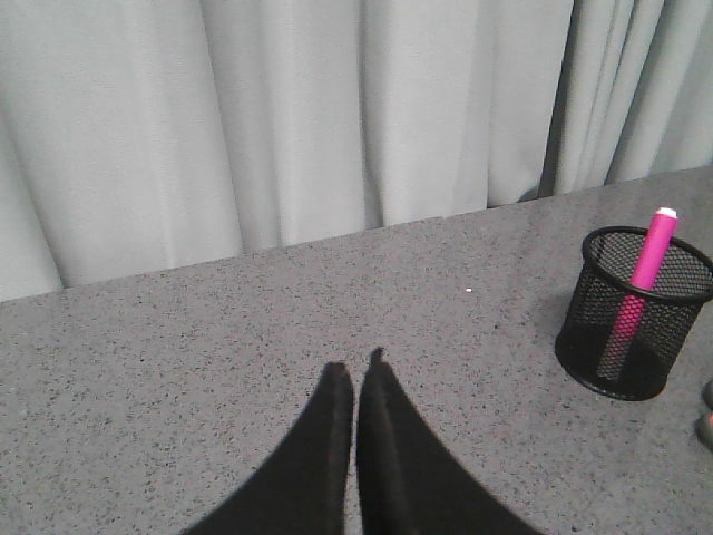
Can you tell how far the point at [548, 412] is from the camera?
[a] 323.4 cm [b] 159.8 cm [c] 39.0 cm [d] 79.0 cm
c
Is the point at [533, 205] further away from the camera than the point at [628, 429]?
[a] No [b] Yes
b
Is the point at [155, 459] further back in the scene than the point at [305, 273]?
[a] No [b] Yes
a
